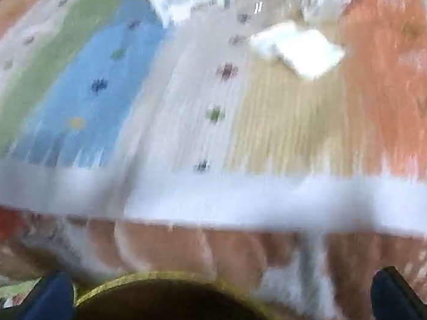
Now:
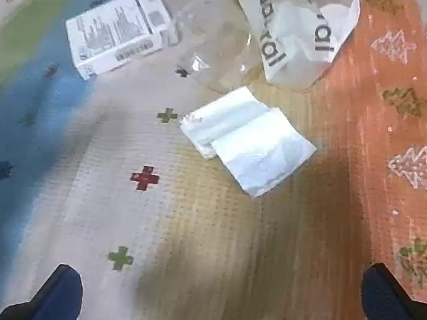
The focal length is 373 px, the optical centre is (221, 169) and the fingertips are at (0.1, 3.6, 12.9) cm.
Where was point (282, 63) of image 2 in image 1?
[315, 7]
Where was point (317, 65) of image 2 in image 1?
[341, 4]
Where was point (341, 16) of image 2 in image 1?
out of view
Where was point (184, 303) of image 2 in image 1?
[267, 136]
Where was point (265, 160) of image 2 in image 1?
[312, 57]
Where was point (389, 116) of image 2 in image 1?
[395, 35]
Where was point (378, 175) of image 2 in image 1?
[392, 64]
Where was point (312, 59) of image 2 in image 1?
[337, 0]
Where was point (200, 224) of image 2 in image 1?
[272, 94]
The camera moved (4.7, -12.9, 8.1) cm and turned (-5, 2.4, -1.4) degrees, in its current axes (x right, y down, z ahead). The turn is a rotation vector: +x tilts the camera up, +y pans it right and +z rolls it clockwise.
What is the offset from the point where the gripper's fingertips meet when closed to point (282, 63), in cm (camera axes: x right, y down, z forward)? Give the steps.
Same point in image 1: (315, 7)
Lens distortion: too large to triangulate
Depth: about 28.8 cm
Right of the camera: about 4.9 cm
Down from the camera: about -8.5 cm
From the fingertips = (right, down, depth) - fingertips = (4.9, -8.5, 28.8) - (0.1, 3.6, 12.9) = (4.8, -12.1, 15.9) cm
Would the fingertips close on that exact spot? no
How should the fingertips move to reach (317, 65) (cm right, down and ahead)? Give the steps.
Same point in image 1: (341, 4)
Lens distortion: too large to triangulate
Depth: about 26.9 cm
Right of the camera: about 7.3 cm
Down from the camera: about -7.9 cm
From the fingertips = (right, down, depth) - fingertips = (7.3, -7.9, 26.9) - (0.1, 3.6, 12.9) = (7.2, -11.5, 14.0) cm
Would the fingertips close on that exact spot? no
